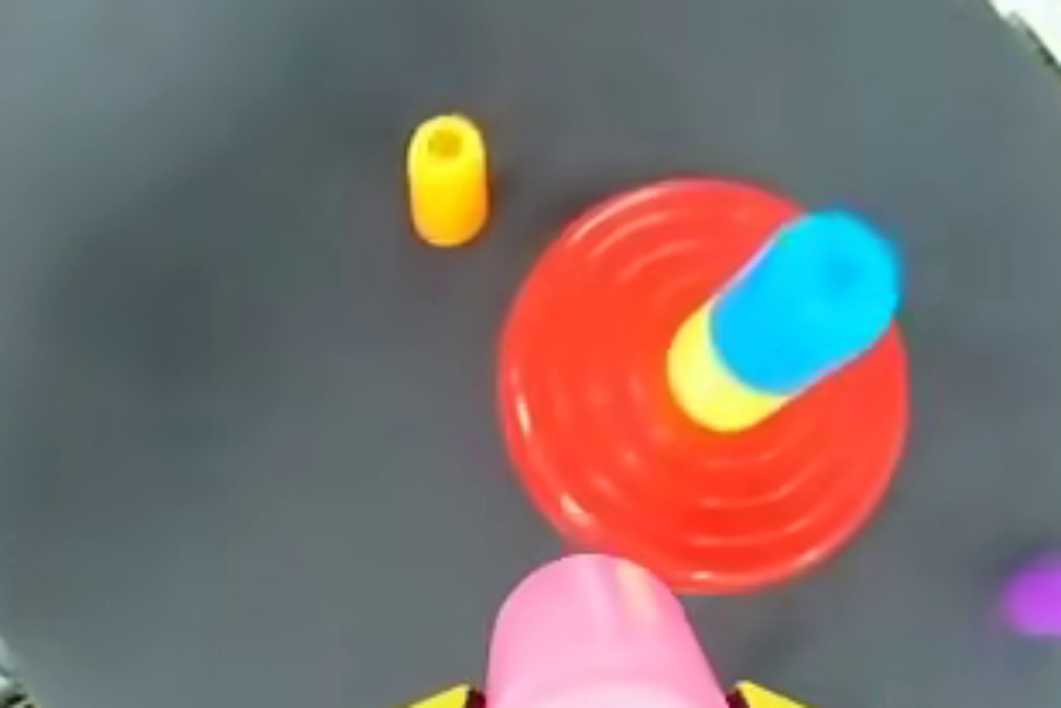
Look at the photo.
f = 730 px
Find the distance between the blue cylinder seen at x=812, y=302 and the yellow cylinder seen at x=446, y=159. Round it.
Answer:
Roughly 6 inches.
How far away from the viewer does the yellow cylinder seen at x=446, y=159 sit? Round it.
Answer:
Roughly 10 inches.
More than 0.7 inches wide: is that true of the blue cylinder seen at x=812, y=302?
Answer:
Yep.
distance from camera to the blue cylinder seen at x=812, y=302? Round it.
Answer:
Roughly 7 inches.
